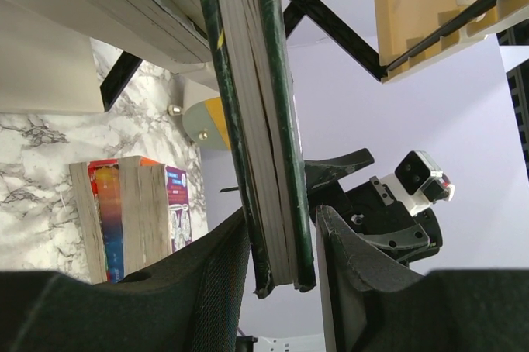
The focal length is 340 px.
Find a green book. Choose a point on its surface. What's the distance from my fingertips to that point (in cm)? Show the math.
Where the fingertips would meet: at (282, 212), depth ≈ 14.9 cm
Green book: at (242, 10), depth ≈ 8.9 cm
Forward = object depth - fingertip depth = 8.9 - 14.9 = -6.0 cm
Right of the fingertips ≈ -0.8 cm
Down from the fingertips ≈ -6.1 cm
Distance = sqrt(forward^2 + right^2 + down^2) = sqrt((-6.0)^2 + (-0.8)^2 + (-6.1)^2) = 8.6 cm
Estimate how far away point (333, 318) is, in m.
0.09
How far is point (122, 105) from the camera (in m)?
0.57
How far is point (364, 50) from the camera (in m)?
0.46
